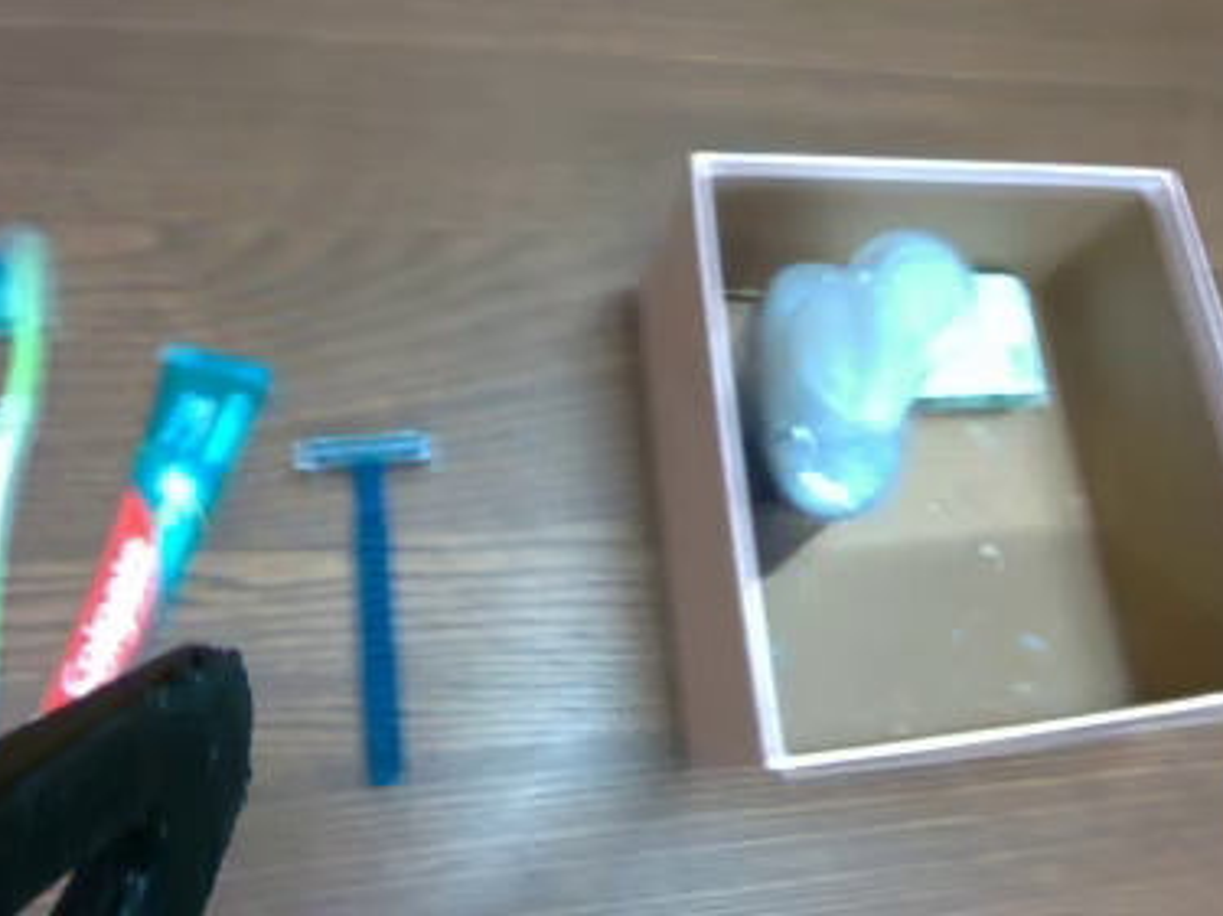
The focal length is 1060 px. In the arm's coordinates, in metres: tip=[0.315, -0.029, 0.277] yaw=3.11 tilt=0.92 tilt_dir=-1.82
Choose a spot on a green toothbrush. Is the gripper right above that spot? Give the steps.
Green toothbrush: pixel (8, 262)
Going straight down, the gripper lands at: (501, 791)
Offset right in the image ≈ -0.186 m
Offset up in the image ≈ 0.166 m
Image right, in the arm's axes = (cos(yaw), sin(yaw)) = (cos(3.11), sin(3.11)) = (-1.000, 0.032)
Image up, in the arm's axes = (-sin(yaw), cos(yaw)) = (-0.032, -1.000)
Move = offset right × image right + offset up × image up = -0.186 × (-1.000, 0.032) + 0.166 × (-0.032, -1.000) = (0.181, -0.172) m
Goal = tip + move = (0.315, -0.029) + (0.181, -0.172) = (0.496, -0.201) m
Distance to move = √(0.181² + (-0.172)²) = 0.250 m
Lined up (within 0.02 m)? 0.250 ≥ 0.02, so no
